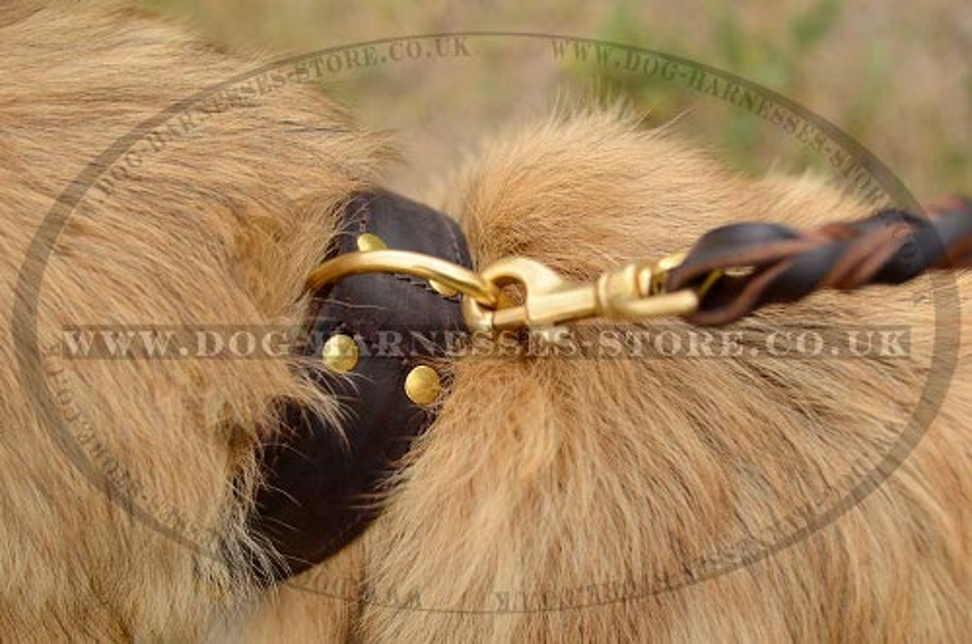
1. distance from the brass snap hook at (578,296) to the black leather collar at (368,393), in cm? Answer in JSON.
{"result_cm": 7.5}
2. Depth estimate for the brass ring at (407,267), please. In cm, please. Answer in JSON.
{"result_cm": 48.3}
3. What is the depth value of the brass snap hook at (578,296), in cm? Answer in JSON.
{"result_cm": 46.2}
4. Width of the black leather collar at (368,393) please. In cm, please. Answer in JSON.
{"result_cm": 4.4}
5. distance from camera to the black leather collar at (368,393), in cm? Answer in JSON.
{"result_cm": 49.2}
